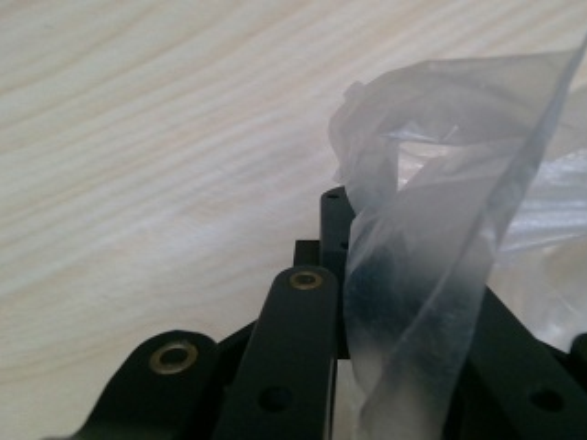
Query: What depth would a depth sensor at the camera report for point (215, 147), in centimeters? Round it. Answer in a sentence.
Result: From where the picture was taken, point (215, 147) is about 15 cm away.
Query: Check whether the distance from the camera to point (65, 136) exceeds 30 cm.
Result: No
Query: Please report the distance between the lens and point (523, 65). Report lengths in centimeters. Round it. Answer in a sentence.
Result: The distance between the camera and point (523, 65) comes out to 14 cm.
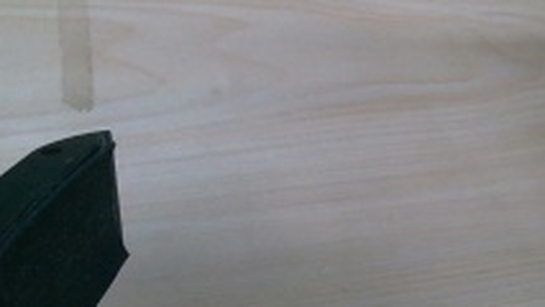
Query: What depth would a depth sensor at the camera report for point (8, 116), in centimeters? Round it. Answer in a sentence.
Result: From where the picture was taken, point (8, 116) is about 18 cm away.
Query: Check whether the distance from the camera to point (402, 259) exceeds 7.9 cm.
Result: Yes
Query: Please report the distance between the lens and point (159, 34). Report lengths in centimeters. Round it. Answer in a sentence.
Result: The distance between the camera and point (159, 34) comes out to 20 cm.
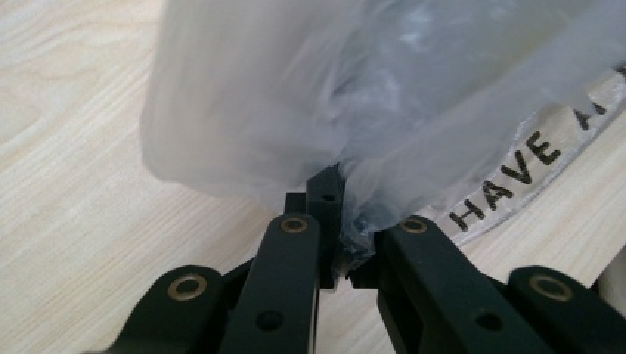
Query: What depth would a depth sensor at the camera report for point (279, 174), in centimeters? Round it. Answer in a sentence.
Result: From where the picture was taken, point (279, 174) is about 14 cm away.
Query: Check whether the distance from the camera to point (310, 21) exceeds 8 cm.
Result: Yes
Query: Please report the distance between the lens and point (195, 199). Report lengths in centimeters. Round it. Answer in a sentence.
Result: The distance between the camera and point (195, 199) comes out to 14 cm.
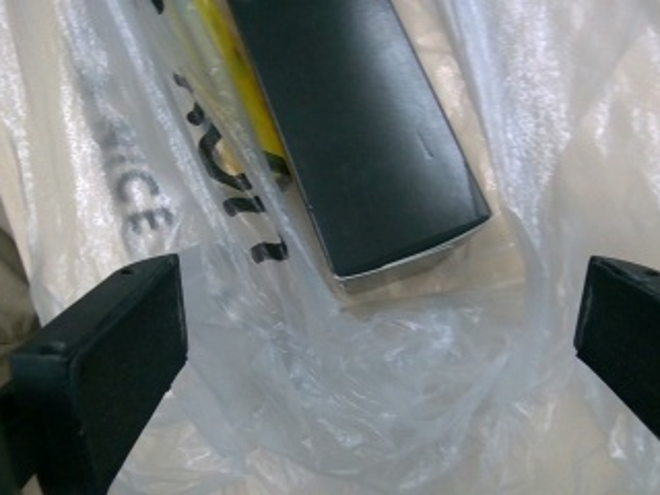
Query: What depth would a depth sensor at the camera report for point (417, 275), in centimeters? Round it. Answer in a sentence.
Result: From where the picture was taken, point (417, 275) is about 18 cm away.
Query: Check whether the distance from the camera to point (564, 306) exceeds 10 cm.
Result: Yes
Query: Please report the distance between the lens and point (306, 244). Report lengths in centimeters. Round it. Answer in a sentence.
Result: The distance between the camera and point (306, 244) comes out to 17 cm.
